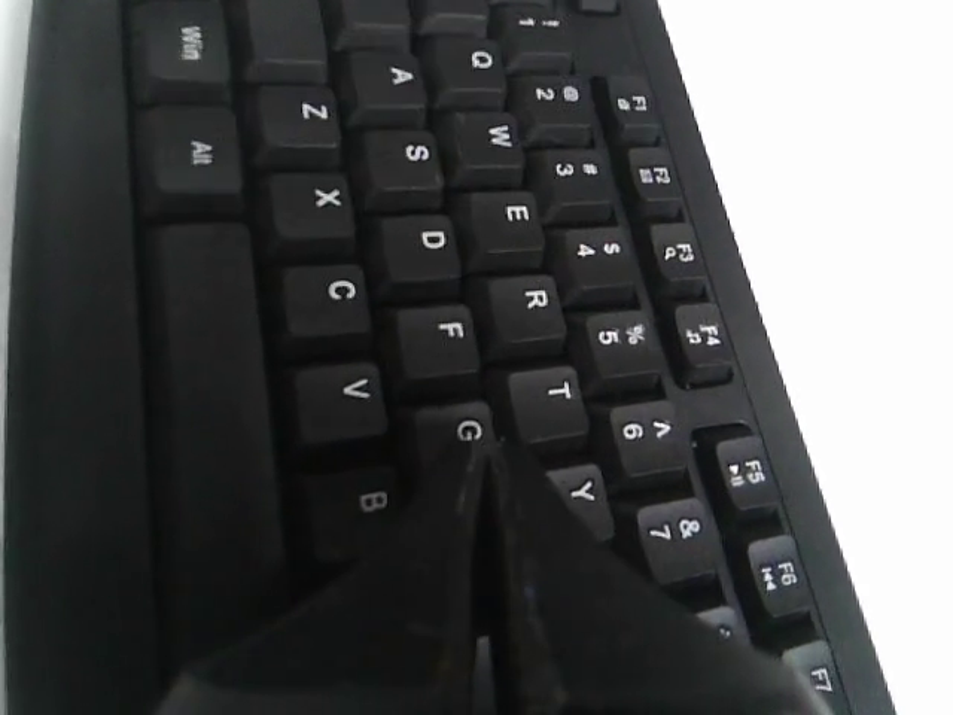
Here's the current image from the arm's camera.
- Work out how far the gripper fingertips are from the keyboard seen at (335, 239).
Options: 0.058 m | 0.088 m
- 0.058 m
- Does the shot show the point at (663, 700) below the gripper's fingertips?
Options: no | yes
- yes
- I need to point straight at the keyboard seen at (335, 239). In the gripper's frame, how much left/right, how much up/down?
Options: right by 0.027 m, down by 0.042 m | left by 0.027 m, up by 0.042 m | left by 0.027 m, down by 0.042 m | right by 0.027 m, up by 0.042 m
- left by 0.027 m, up by 0.042 m
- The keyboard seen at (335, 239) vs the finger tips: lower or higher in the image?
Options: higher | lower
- higher
